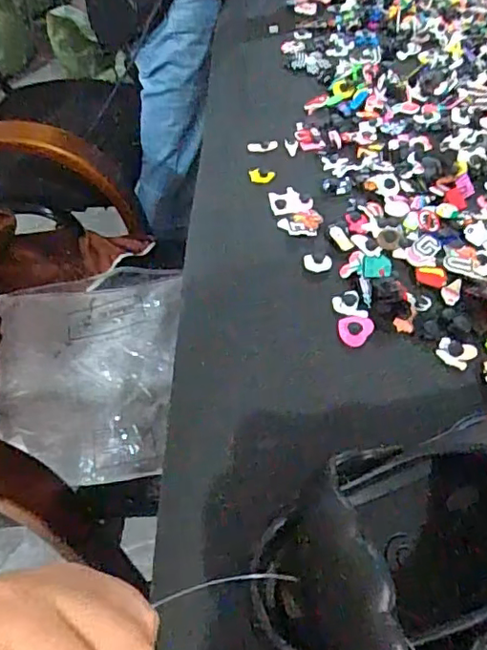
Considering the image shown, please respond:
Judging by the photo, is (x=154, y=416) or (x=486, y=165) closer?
(x=486, y=165)

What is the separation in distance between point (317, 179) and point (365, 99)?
0.518ft

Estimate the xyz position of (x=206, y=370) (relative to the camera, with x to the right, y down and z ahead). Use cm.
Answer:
(-2.8, 3.5, 44.9)

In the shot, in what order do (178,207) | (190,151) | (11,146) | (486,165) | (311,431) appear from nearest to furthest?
(311,431) → (486,165) → (11,146) → (190,151) → (178,207)

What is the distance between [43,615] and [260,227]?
0.401m

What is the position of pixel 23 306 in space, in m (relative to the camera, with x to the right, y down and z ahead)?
(-0.350, -0.031, 0.925)

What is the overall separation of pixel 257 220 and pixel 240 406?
0.200m

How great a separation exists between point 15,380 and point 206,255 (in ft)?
1.461

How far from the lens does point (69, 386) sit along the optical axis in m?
0.839

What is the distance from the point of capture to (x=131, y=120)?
43.16 inches

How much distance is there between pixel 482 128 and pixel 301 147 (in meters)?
0.204

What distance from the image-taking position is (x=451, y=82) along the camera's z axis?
0.655 m

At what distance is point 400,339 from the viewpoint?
434 mm

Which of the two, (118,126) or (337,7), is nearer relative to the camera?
(337,7)

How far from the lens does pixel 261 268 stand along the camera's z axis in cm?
50.7

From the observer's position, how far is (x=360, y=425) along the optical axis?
39.1 cm

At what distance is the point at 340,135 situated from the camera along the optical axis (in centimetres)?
60.0

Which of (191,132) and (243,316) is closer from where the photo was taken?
(243,316)

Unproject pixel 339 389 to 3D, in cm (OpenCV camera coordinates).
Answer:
(7.0, 4.7, 41.3)

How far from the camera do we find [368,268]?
1.532 feet

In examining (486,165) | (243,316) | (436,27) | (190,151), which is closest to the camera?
(243,316)

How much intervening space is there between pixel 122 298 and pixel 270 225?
46.3 centimetres

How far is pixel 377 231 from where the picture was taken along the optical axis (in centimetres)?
50.6
